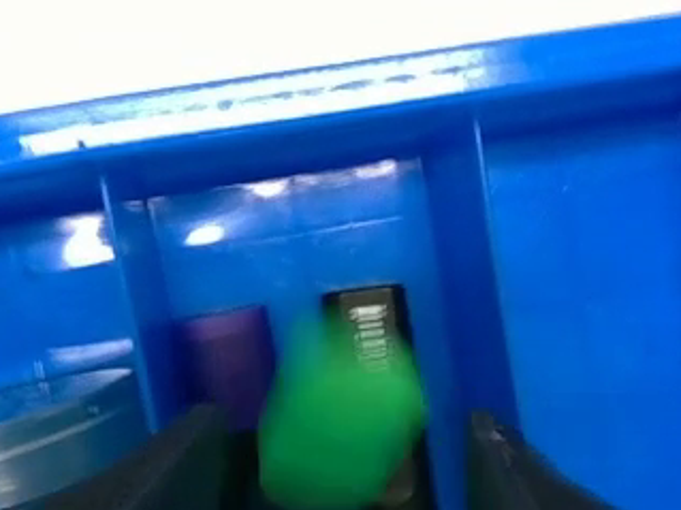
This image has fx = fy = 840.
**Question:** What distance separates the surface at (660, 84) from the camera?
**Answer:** 7.6in

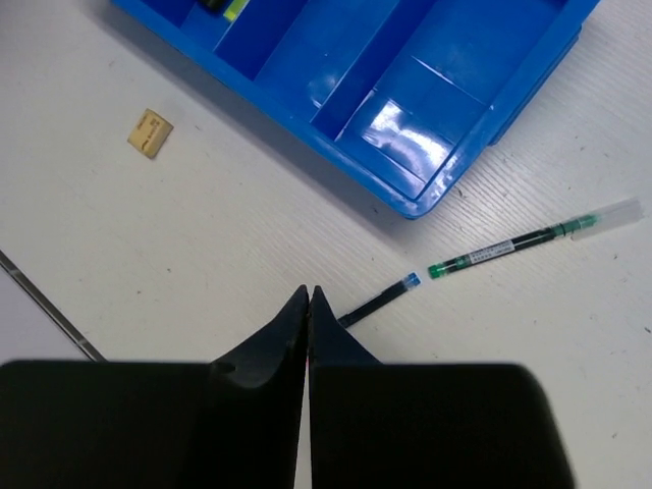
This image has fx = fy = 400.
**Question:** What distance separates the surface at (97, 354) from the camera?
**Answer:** 13.8in

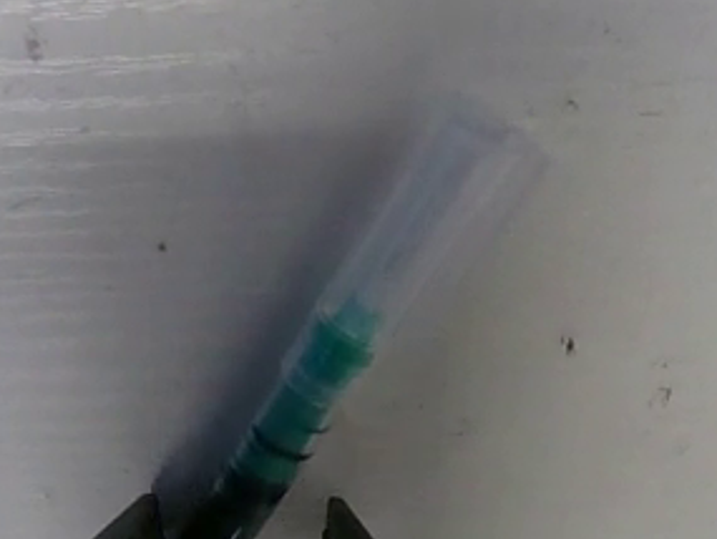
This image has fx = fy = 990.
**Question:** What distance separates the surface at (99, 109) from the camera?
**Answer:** 4.5in

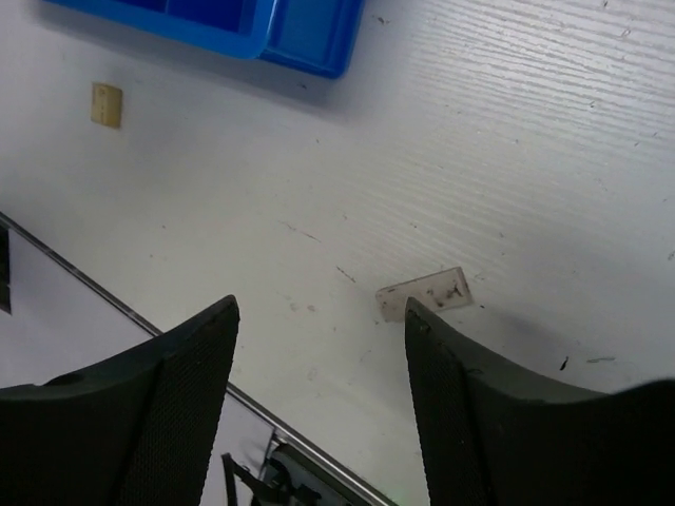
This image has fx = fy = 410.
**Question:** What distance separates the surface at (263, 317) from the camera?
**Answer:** 12.7in

